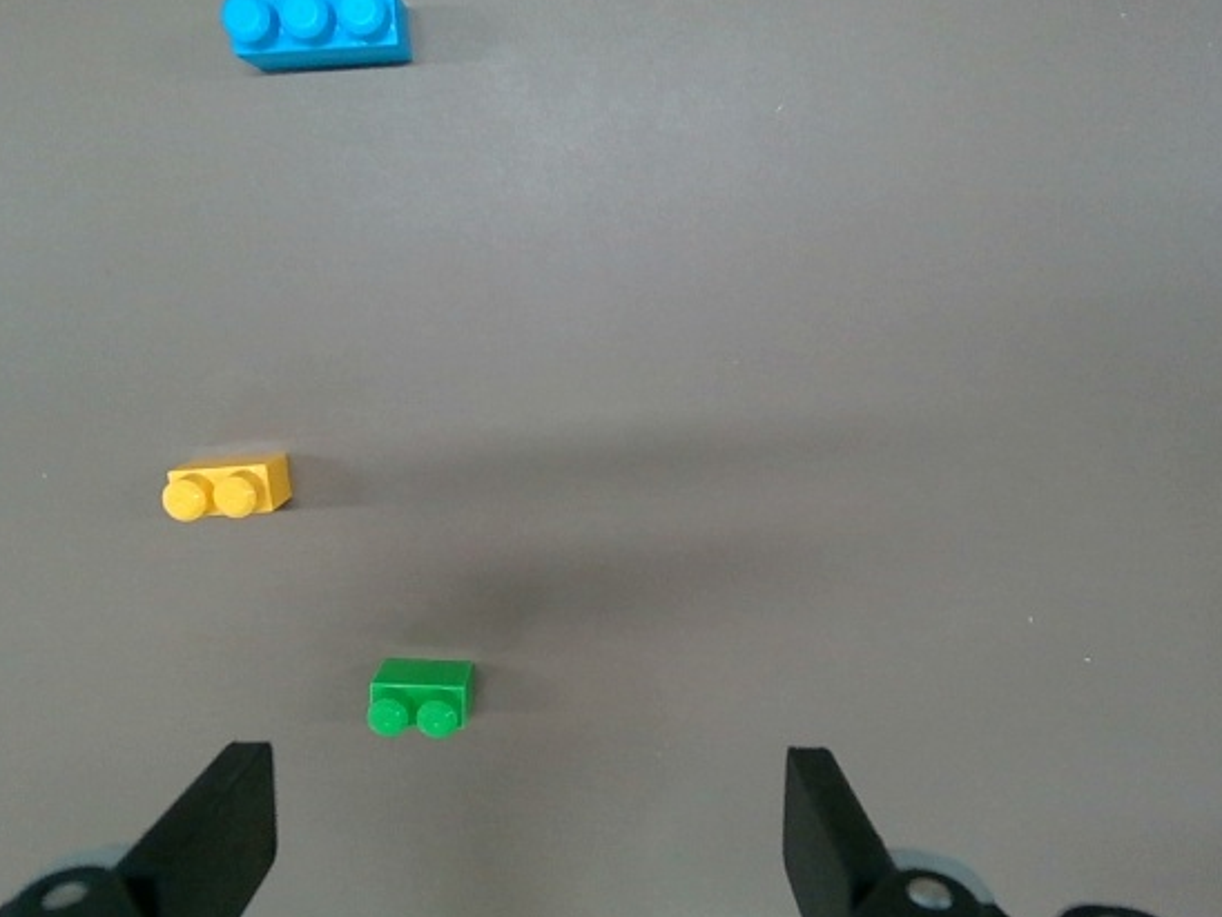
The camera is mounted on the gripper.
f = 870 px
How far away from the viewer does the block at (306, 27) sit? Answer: The photo places the block at (306, 27) at a depth of 47.5 cm.
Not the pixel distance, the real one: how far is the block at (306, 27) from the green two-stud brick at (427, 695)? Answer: The vector from the block at (306, 27) to the green two-stud brick at (427, 695) has a length of 40.6 cm.
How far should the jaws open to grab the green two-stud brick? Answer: For the green two-stud brick, the width is 6.5 cm.
